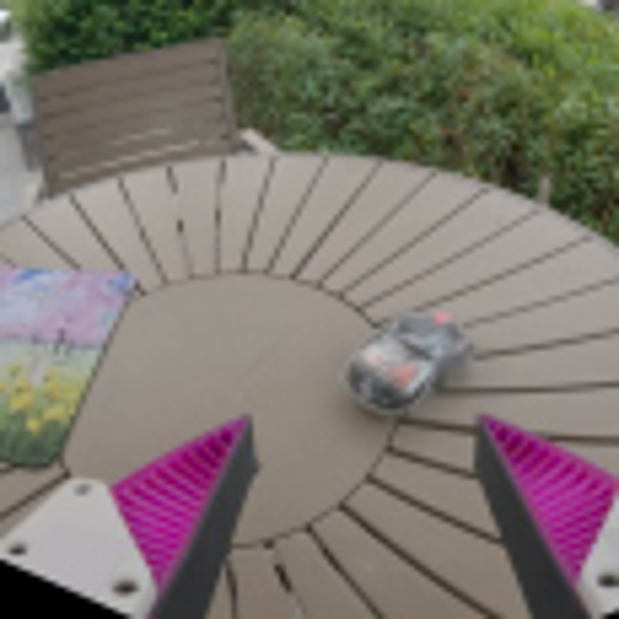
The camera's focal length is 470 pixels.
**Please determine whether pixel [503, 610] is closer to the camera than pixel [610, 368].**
Yep.

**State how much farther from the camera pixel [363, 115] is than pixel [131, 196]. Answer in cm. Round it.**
174 centimetres.

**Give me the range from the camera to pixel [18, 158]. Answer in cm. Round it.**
284 centimetres.

